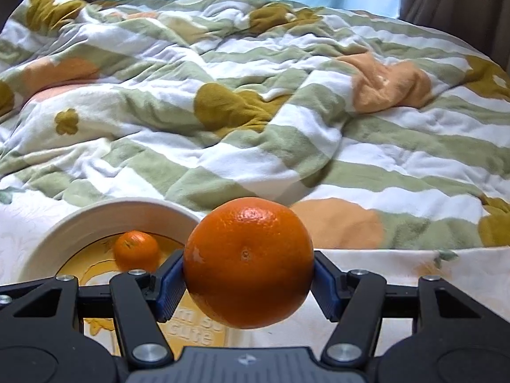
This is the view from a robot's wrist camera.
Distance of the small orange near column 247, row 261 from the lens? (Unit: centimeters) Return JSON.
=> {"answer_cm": 10.9}
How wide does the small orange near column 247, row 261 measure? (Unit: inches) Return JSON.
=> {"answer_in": 1.9}
